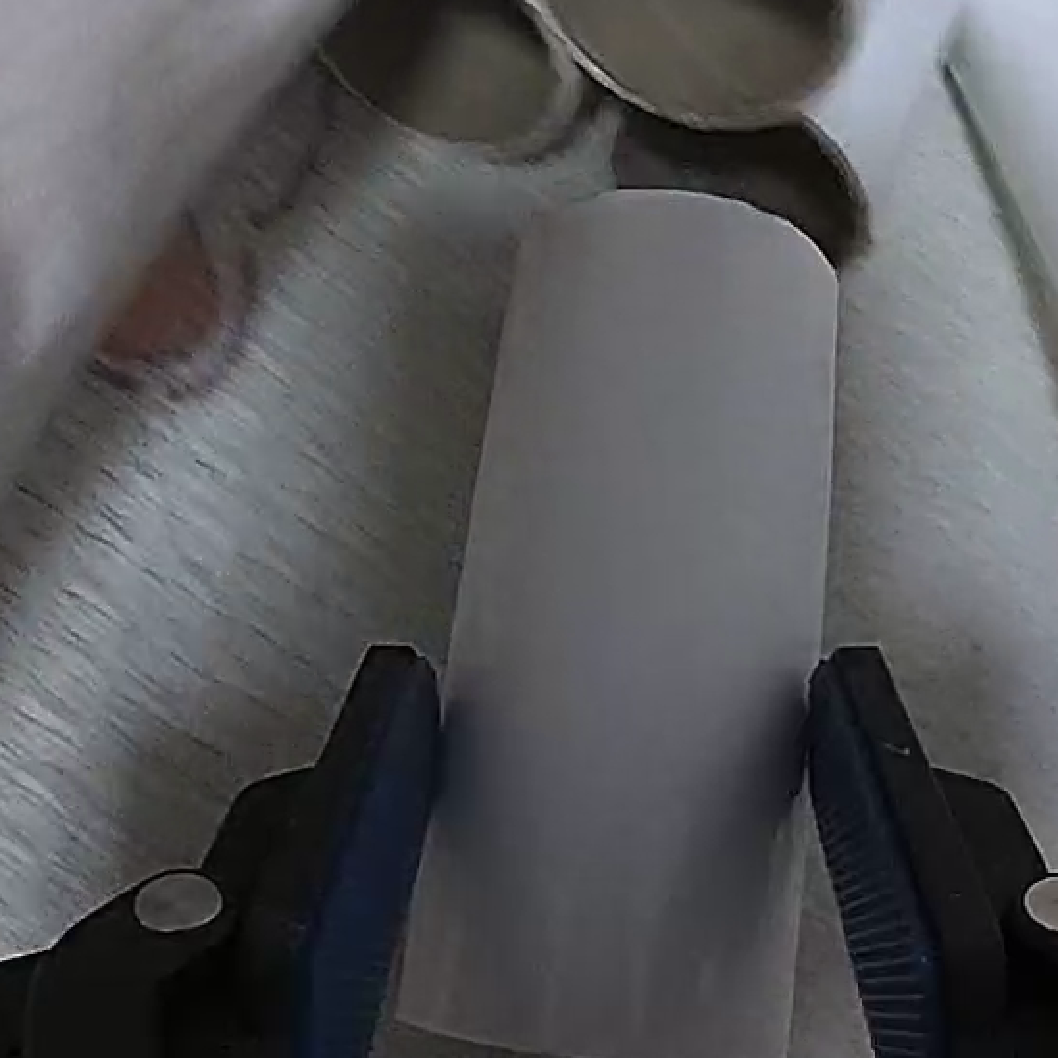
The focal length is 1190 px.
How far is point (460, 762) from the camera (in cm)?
11.3
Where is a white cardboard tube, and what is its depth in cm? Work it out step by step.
Pixel: (637, 629)
Edges: (456, 611), (820, 641)
Size in pixels = √((820 - 456)² + (641 - 611)²) = 365 px
Actual size ≈ 3.8 cm
Distance = focal length × actual size / size in pixels = 1190 × 3.8 / 365 = 12.4 cm
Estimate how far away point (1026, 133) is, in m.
0.212
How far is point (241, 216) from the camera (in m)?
0.162
